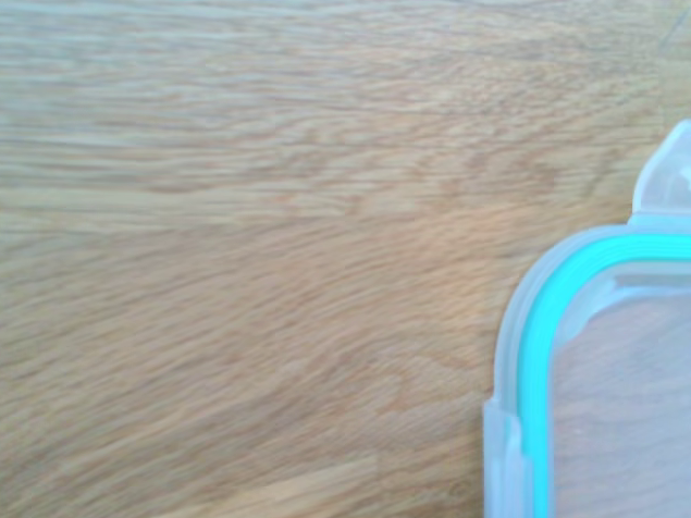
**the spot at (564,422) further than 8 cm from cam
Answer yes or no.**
Yes.

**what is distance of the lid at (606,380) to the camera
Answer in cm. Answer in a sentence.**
The lid at (606,380) sits 17 cm from the camera.

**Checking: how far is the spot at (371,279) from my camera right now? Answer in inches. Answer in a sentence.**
The depth of the spot at (371,279) is 5 in.

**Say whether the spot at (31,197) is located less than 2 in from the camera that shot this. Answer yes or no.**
No.

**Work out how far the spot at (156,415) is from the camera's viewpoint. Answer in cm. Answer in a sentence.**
The spot at (156,415) lies at roughly 12 cm from the camera.

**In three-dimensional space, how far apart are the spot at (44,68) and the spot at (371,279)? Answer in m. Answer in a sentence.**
The vector from the spot at (44,68) to the spot at (371,279) has a length of 0.07 m.

